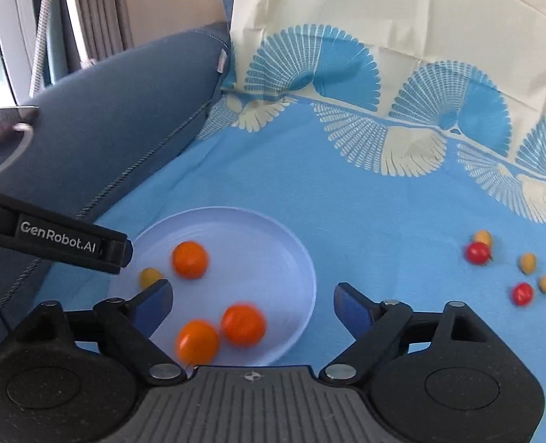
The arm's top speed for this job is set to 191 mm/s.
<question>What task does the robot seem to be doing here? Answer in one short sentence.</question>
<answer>It seems to be sorting or moving small round items between the plate and the sheet.</answer>
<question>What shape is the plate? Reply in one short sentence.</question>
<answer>The plate is round.</answer>
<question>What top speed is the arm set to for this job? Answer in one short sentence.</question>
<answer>The arm's top speed is set to 191 mm/s.</answer>
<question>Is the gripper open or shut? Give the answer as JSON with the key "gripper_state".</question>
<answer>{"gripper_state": "open"}</answer>
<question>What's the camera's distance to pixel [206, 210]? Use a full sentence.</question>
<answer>Seen from the camera, pixel [206, 210] lies at a depth of 331 mm.</answer>
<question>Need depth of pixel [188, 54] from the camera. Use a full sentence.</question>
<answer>As far as I can tell, pixel [188, 54] is 469 mm from the camera.</answer>
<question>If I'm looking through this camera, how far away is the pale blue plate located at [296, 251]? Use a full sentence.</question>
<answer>The pale blue plate located at [296, 251] has a depth from the camera of 299 mm.</answer>
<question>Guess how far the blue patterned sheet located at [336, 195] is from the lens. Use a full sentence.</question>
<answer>The camera depth at the blue patterned sheet located at [336, 195] is 393 mm.</answer>
